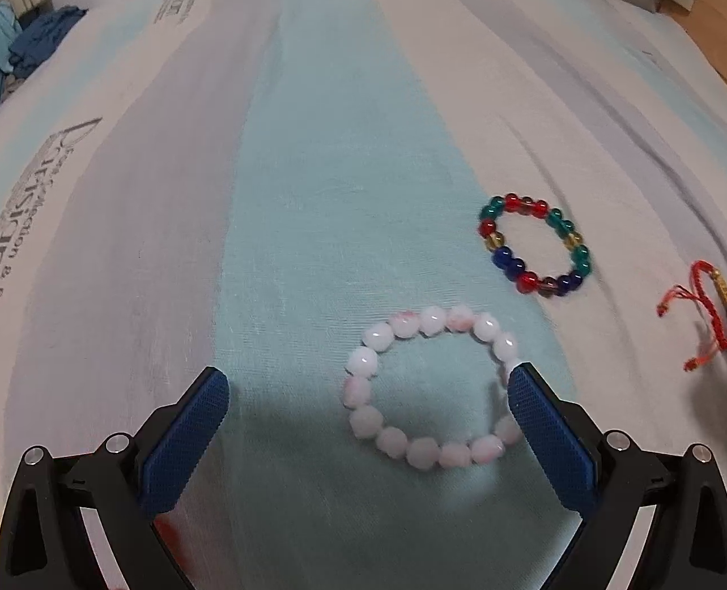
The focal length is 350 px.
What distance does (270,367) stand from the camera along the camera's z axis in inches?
5.31

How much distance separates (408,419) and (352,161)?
0.147m

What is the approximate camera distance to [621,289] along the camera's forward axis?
15.2 centimetres

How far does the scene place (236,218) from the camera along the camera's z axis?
174 mm

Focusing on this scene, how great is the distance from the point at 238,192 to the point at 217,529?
0.169m

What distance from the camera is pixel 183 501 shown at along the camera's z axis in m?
0.106

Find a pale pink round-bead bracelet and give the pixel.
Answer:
(429, 386)

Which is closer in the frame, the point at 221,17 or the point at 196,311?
the point at 196,311

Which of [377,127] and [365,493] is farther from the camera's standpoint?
[377,127]

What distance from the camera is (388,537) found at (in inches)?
4.07

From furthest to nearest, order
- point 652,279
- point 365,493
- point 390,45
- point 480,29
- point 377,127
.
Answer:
1. point 480,29
2. point 390,45
3. point 377,127
4. point 652,279
5. point 365,493

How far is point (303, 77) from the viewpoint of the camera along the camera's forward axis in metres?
0.254

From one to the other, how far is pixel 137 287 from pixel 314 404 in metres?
0.109

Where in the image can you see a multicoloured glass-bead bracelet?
(537, 251)

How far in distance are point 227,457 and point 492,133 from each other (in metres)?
0.250

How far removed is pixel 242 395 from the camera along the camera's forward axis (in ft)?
0.422

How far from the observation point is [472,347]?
0.138 m

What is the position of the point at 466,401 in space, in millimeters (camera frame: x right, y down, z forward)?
(40, 42, 128)

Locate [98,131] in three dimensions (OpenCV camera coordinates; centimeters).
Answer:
(-25.6, -15.2, 23.4)
